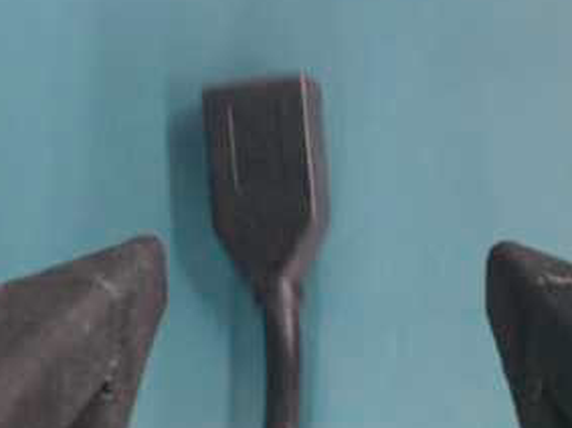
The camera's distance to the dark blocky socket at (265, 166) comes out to 8 inches.
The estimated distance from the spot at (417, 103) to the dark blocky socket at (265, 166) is 1 inch.
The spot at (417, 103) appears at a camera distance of 8 inches.
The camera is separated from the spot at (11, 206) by 9 inches.
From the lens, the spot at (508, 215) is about 8 inches away.
